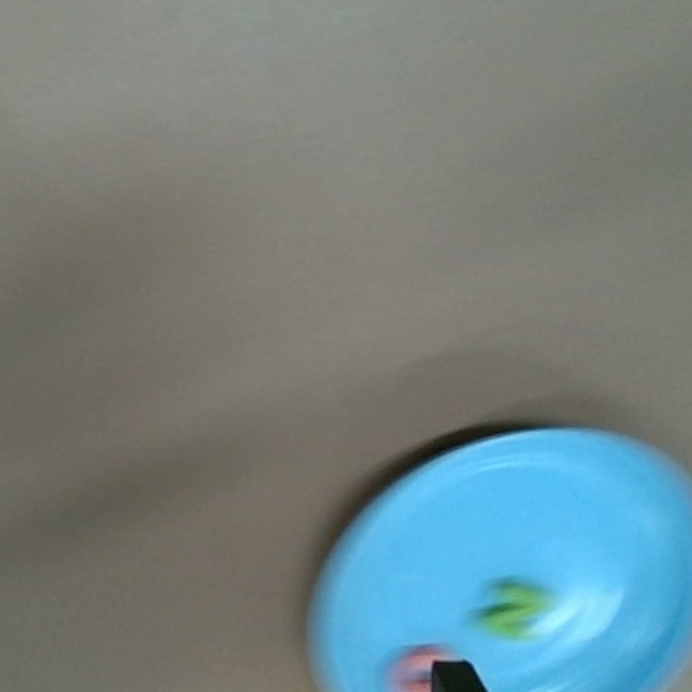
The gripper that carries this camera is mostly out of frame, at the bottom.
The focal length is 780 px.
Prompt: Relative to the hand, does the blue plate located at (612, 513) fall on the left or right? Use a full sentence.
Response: Compared with the jaws, the blue plate located at (612, 513) is off to the right.

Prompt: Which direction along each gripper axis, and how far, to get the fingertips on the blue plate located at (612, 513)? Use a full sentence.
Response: In the gripper's frame, the offset from the fingertips to the blue plate located at (612, 513) is 19.1 centimetres right, 2.6 centimetres down and 21.7 centimetres forward.

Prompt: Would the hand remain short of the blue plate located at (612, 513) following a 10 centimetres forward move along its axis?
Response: Yes

